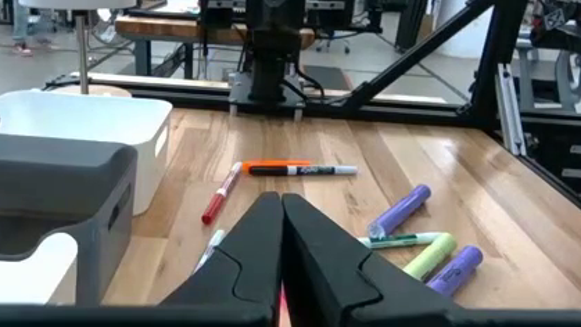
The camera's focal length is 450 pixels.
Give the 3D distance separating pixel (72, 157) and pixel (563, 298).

439 millimeters

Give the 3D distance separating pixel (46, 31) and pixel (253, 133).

4953 millimeters

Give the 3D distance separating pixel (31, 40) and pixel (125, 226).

4804 millimeters

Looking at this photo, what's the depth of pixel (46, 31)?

4622 millimeters

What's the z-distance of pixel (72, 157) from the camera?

392 millimeters

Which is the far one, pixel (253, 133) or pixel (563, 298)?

Pixel (253, 133)

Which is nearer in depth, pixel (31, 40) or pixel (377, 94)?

Pixel (377, 94)

